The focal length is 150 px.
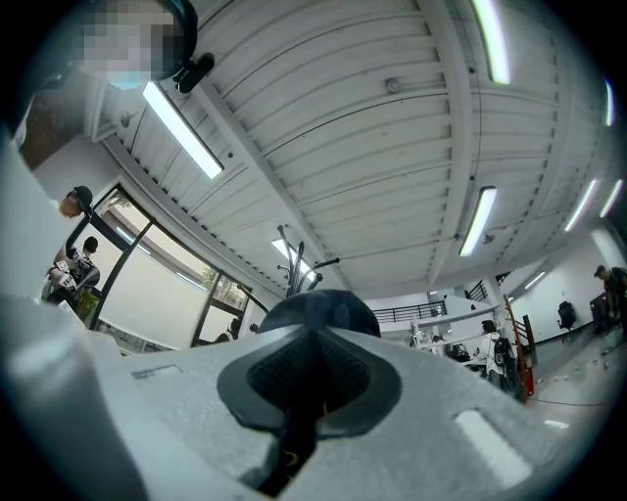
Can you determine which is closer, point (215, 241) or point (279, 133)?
point (279, 133)

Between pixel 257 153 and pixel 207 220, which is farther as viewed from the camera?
pixel 207 220

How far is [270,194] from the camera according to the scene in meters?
1.48

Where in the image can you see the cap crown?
(319, 306)

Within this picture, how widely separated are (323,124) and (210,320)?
11.636ft

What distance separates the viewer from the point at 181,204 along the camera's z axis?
6.093 ft

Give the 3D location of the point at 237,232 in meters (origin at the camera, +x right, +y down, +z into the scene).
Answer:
(-1.342, -0.351, 2.323)

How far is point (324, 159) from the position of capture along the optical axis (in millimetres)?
1303

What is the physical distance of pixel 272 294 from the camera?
12.597ft

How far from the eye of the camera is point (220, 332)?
2.54 meters

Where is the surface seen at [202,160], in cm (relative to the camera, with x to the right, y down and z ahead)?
(-103.1, -83.3, 100.9)

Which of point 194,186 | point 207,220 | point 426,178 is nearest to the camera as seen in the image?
point 426,178

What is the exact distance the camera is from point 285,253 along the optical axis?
2.04 m

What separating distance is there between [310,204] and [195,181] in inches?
63.23

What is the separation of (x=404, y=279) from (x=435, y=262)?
2.802ft

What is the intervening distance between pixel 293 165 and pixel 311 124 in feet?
1.45

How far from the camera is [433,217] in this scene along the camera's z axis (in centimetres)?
165.2

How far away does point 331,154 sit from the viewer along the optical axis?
1258 mm
